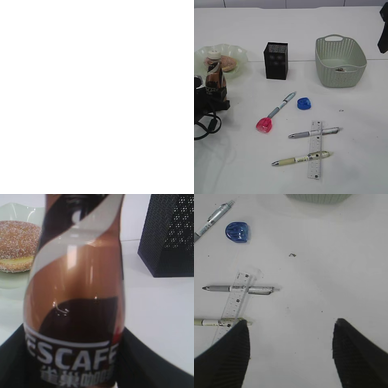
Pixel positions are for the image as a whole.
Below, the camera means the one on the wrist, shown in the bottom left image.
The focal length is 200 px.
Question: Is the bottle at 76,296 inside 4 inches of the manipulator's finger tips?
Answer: yes

